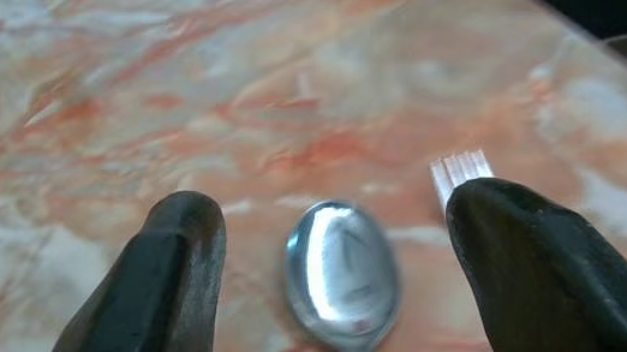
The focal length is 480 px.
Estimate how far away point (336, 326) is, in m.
0.159
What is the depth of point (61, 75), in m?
0.364
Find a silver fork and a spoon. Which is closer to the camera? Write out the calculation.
Silver fork: at (454, 169), depth ≈ 21.5 cm
Spoon: at (342, 278), depth ≈ 16.7 cm
Comparison: 16.7 < 21.5
Closer: spoon
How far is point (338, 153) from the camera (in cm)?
24.1
